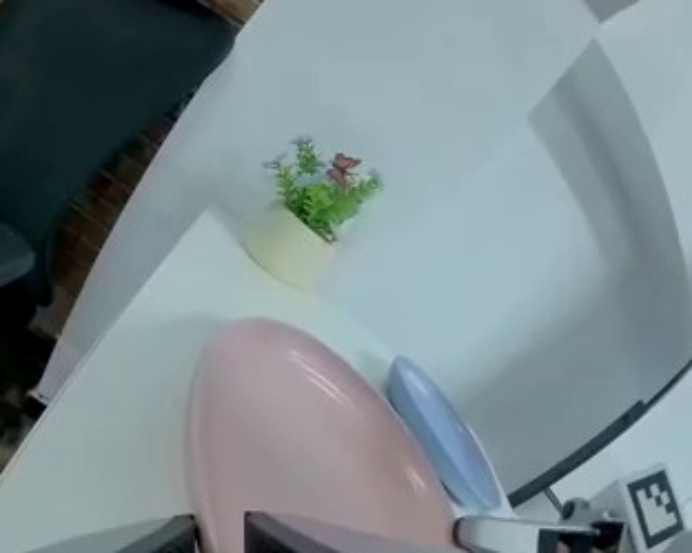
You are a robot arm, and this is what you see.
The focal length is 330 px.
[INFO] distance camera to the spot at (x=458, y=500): 35.7 centimeters
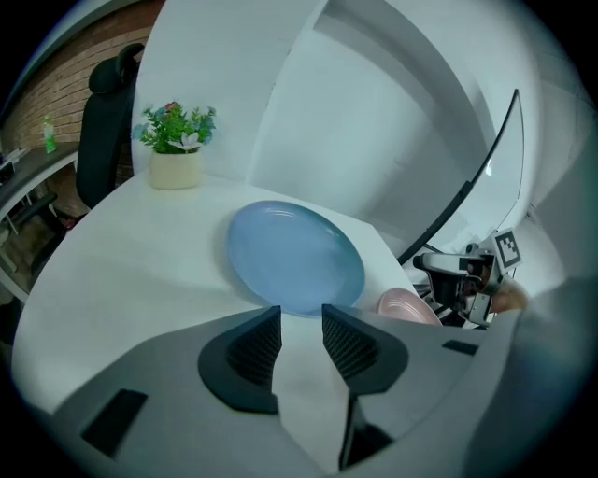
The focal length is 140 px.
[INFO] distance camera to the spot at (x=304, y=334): 15.7 centimeters
